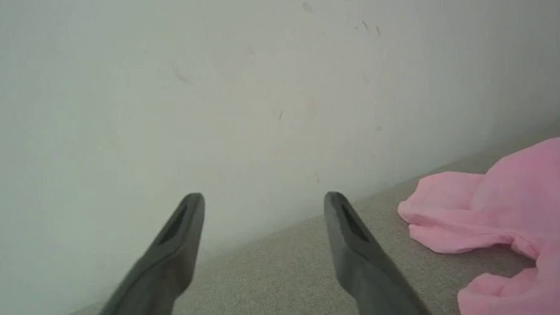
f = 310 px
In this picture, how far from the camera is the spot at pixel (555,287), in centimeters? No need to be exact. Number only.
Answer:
20
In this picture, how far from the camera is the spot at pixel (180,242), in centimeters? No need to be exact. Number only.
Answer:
8
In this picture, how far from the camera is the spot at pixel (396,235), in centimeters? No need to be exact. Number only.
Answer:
32
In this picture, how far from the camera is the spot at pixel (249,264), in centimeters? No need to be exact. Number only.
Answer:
37
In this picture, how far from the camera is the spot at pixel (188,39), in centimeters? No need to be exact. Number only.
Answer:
36
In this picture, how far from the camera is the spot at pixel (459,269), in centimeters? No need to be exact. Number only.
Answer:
26
